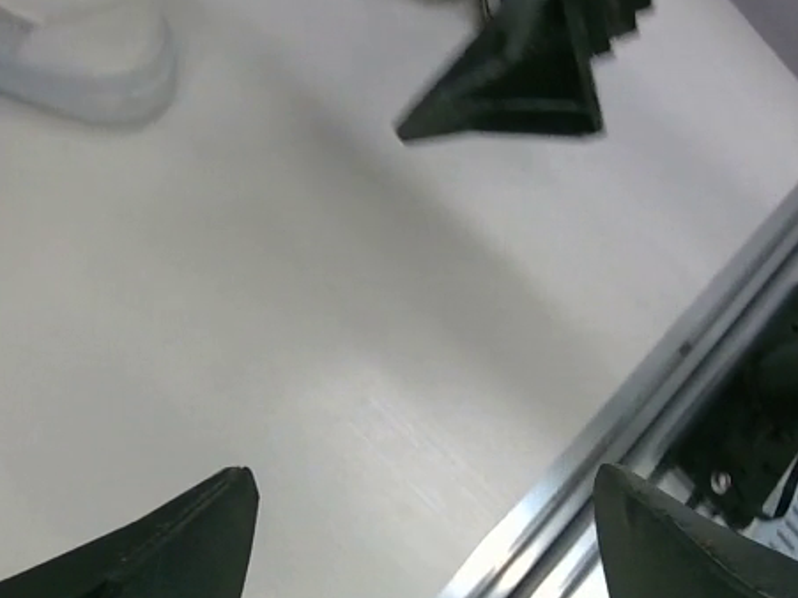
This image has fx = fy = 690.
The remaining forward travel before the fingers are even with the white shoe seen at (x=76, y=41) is 25.8cm.
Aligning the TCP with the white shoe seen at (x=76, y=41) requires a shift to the left.
